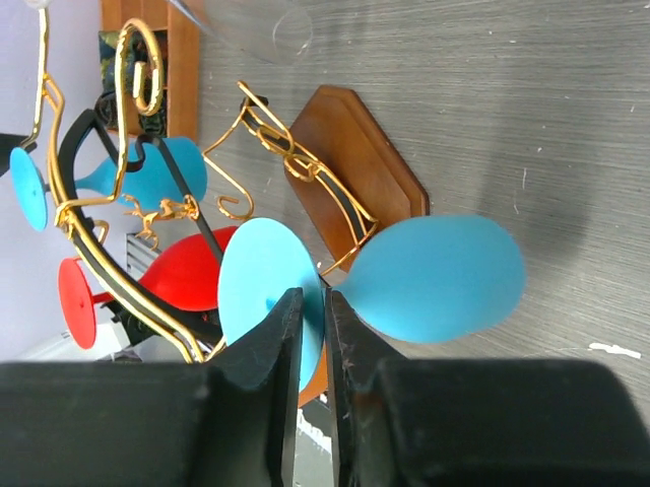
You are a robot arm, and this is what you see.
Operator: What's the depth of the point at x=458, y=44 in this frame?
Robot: 35.2 centimeters
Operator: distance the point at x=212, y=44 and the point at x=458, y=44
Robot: 39.0 centimeters
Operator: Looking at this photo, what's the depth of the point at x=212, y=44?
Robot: 59.1 centimeters
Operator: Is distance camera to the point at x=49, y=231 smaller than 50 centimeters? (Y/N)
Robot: N
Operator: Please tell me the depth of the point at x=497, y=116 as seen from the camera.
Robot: 33.9 centimeters
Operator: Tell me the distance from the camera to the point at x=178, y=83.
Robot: 60.6 centimeters
